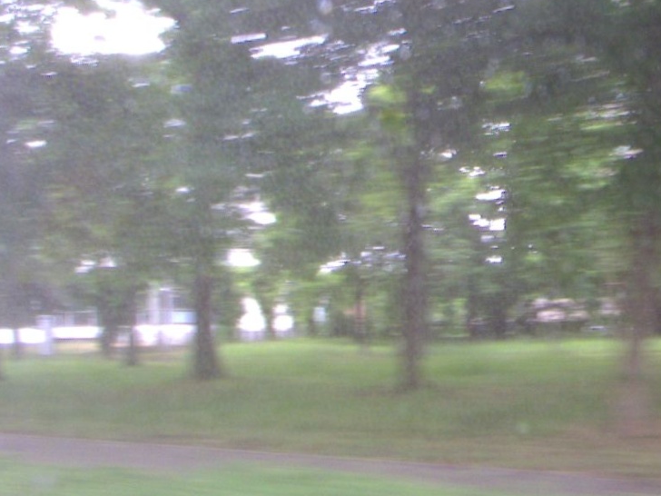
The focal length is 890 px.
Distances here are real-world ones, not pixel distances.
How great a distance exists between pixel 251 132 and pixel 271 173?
0.85 m

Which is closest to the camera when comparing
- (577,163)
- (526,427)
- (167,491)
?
(167,491)

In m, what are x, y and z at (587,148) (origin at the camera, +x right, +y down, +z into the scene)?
(3.21, -1.22, 10.99)

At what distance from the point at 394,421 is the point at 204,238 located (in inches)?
325

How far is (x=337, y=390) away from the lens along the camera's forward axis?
15.8 metres

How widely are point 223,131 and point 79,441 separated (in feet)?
14.1

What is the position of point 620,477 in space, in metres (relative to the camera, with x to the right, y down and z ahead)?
(2.47, 1.87, 7.20)

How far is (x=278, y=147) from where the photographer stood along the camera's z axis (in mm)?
9231

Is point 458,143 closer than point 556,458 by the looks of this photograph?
No

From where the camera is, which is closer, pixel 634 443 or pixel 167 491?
pixel 167 491

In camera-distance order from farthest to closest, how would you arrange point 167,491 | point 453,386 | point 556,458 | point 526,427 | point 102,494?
point 453,386
point 526,427
point 556,458
point 167,491
point 102,494

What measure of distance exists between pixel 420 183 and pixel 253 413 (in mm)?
5455

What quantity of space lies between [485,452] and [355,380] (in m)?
9.03

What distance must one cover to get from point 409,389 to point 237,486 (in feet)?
34.3

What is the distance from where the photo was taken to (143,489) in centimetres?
563

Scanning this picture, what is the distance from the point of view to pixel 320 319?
5043 centimetres

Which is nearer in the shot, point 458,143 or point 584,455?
point 584,455

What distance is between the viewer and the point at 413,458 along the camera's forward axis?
859cm

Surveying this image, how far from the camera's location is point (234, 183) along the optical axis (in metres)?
7.88

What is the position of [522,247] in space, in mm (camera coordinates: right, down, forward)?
(2861, -32, 13077)

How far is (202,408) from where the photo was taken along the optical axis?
45.8ft

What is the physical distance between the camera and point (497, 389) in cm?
1485

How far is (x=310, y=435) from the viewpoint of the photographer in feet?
34.5
